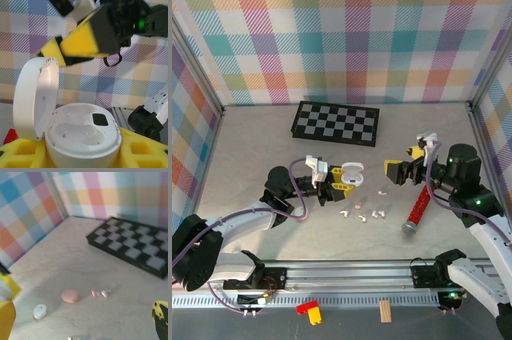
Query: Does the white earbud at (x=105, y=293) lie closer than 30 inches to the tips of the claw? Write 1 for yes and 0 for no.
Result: 1
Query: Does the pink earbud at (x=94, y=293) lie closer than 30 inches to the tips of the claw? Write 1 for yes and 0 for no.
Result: 1
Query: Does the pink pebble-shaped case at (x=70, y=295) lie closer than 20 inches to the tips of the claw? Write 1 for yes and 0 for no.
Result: 1
